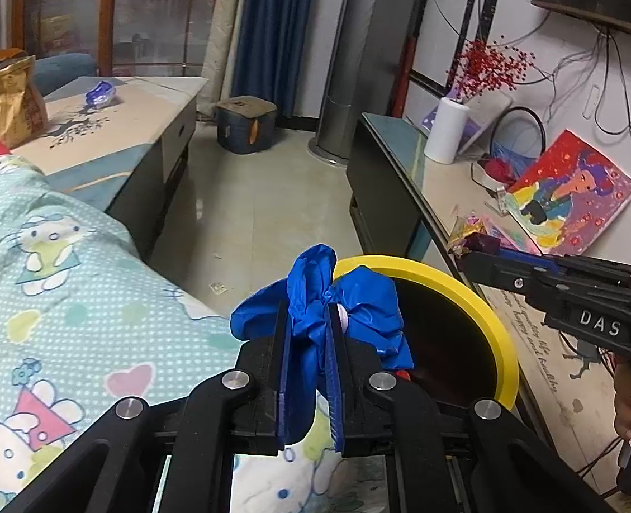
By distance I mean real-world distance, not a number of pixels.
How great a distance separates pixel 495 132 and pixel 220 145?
4.516ft

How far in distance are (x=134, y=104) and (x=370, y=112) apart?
1.207 meters

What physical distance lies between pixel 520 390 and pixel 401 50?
1.719m

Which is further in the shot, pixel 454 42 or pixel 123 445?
pixel 454 42

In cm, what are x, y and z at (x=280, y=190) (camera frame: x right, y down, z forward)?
(-15.5, -29.3, 151.4)

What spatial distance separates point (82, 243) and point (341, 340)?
286 mm

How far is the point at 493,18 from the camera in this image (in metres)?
0.928

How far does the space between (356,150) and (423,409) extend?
1.295 m

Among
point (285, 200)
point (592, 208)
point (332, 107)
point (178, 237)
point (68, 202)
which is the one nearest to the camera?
point (68, 202)

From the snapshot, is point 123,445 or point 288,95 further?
point 288,95

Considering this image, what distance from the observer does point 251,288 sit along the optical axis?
1049 mm

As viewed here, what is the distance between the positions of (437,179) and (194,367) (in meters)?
0.832

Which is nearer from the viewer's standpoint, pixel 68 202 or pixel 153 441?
pixel 153 441

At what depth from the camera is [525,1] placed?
74.6cm

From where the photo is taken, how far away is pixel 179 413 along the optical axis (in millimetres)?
68

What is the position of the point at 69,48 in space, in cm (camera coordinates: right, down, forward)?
(-177.1, -145.0, 163.9)

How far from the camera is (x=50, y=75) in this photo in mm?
1184

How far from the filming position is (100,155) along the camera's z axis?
69.4 centimetres

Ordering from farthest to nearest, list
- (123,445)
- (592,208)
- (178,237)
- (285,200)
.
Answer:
(285,200), (178,237), (592,208), (123,445)

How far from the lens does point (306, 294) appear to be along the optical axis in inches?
4.76

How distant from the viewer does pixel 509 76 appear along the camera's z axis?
747 millimetres

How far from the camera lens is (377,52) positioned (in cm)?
148.3

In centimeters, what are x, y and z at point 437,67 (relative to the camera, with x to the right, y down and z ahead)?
(59.3, -88.9, 138.3)
